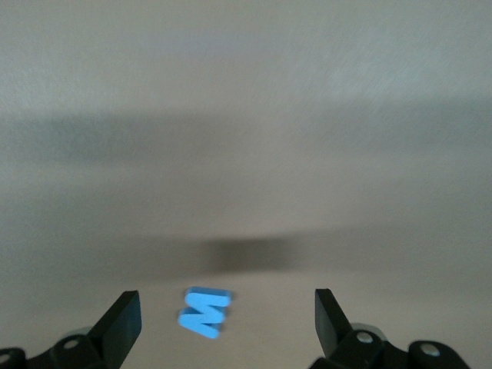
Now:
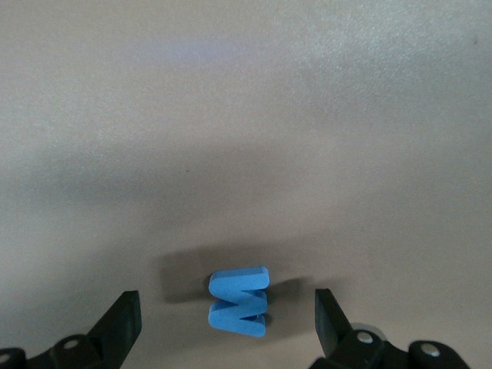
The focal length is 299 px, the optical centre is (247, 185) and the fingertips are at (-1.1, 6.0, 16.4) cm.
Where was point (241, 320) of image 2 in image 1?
[202, 325]
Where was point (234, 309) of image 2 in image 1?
[199, 316]
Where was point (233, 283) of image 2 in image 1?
[203, 298]
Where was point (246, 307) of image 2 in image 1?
[208, 317]
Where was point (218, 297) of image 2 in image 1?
[190, 306]
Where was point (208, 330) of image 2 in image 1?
[175, 326]
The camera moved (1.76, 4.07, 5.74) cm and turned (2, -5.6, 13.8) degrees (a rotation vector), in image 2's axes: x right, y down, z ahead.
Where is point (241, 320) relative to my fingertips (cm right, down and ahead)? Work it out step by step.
Match in image 1: (202, 325)
Lens distortion: small
Without the rotation = (202, 325) rotated by (-2, 5.6, -13.8) degrees = (267, 341)
Parallax in x = 267 - 241 = 26 px
Pixels from centre = 267 - 247 = 20 px
Depth = (focal length × move right - pixels from centre × move ahead) / parallax = (299 × 1.76 - 20 × 5.74) / 26 = (526.24 - 114.8) / 26 = 411.44 / 26 = 15.8 cm
Right of the camera = (x - centre x) × depth / focal length = (241 - 247) × 15.8 / 299 = -0.3 cm
Down from the camera = (y - centre y) × depth / focal length = (320 - 185) × 15.8 / 299 = 7.1 cm
From the fingertips = (right, down, depth) - fingertips = (-0.3, 7.1, 15.8) - (-1.1, 6.0, 16.4) = (0.8, 1.1, -0.6) cm
Would closing now pinch that exact spot? maybe
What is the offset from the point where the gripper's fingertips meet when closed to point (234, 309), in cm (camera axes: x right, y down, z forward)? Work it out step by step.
Match in image 1: (199, 316)
Lens distortion: small
Without the rotation = (199, 316) rotated by (-2, 5.6, -13.8) degrees = (262, 332)
Parallax in x = 262 - 234 = 28 px
Pixels from centre = 262 - 247 = 15 px
Depth = (focal length × move right - pixels from centre × move ahead) / parallax = (299 × 1.76 - 15 × 5.74) / 28 = (526.24 - 86.1) / 28 = 440.14 / 28 = 15.7 cm
Right of the camera = (x - centre x) × depth / focal length = (234 - 247) × 15.7 / 299 = -0.7 cm
Down from the camera = (y - centre y) × depth / focal length = (309 - 185) × 15.7 / 299 = 6.5 cm
From the fingertips = (right, down, depth) - fingertips = (-0.7, 6.5, 15.7) - (-1.1, 6.0, 16.4) = (0.4, 0.5, -0.7) cm
Would closing now pinch that exact spot? yes
